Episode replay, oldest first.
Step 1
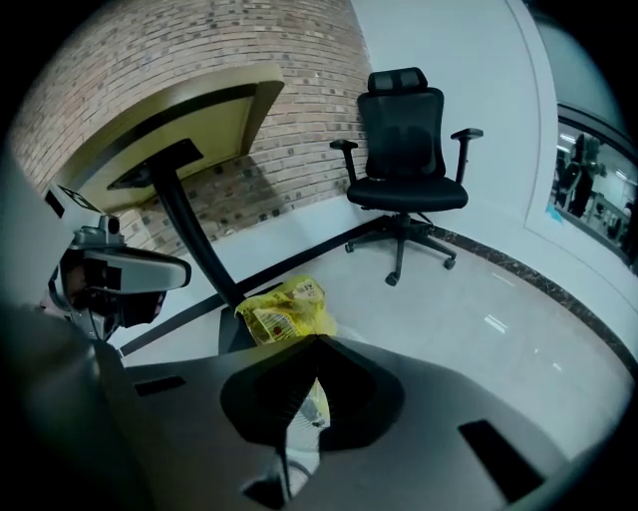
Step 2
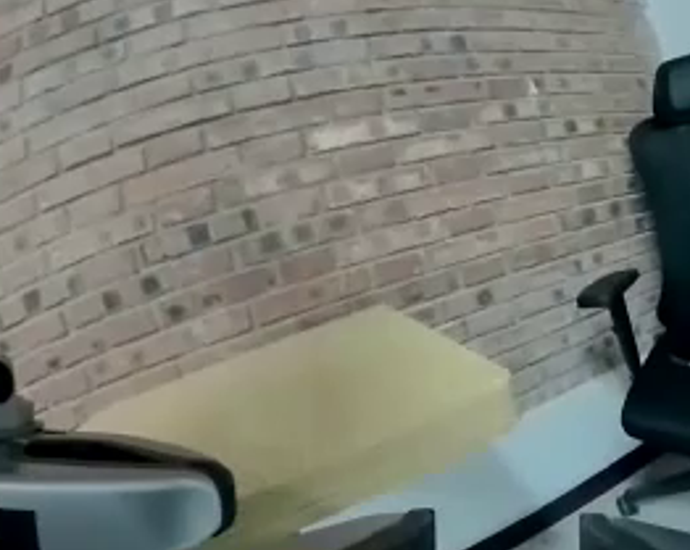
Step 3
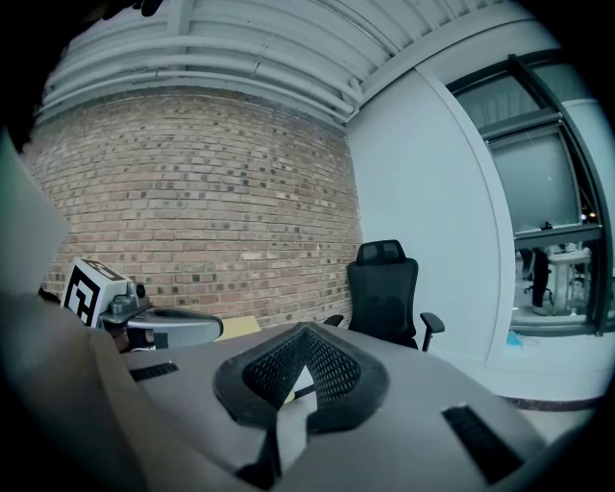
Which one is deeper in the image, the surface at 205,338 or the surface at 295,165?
the surface at 295,165
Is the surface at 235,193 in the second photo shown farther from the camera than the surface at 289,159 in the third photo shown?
no
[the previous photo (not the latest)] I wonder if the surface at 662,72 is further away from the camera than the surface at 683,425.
yes
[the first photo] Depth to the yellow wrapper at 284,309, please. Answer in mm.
around 119 millimeters
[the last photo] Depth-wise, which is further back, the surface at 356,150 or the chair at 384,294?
the surface at 356,150
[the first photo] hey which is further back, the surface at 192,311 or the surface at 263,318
the surface at 192,311
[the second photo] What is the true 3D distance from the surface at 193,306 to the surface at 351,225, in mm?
around 348 millimeters
